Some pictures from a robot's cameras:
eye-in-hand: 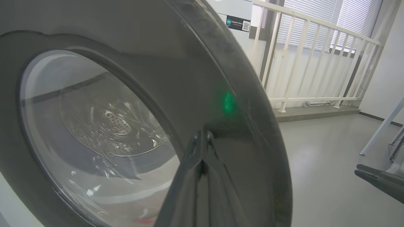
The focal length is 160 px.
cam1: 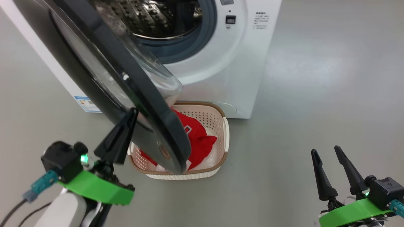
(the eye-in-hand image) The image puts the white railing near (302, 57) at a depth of 1.65 meters.
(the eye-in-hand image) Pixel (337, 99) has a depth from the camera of 2.06 meters.
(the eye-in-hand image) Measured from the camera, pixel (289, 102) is 1.89 meters away.
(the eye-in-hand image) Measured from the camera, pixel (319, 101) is 2.04 meters away.
